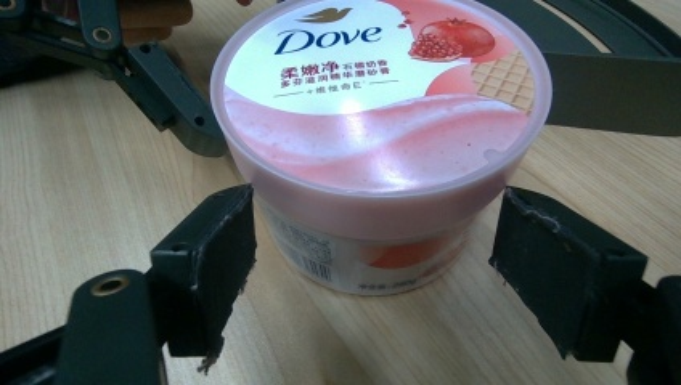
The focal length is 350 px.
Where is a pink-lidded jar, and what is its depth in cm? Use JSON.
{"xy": [381, 97], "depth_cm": 8.4}
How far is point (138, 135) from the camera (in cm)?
18.9
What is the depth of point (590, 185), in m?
0.159
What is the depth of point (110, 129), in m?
0.193
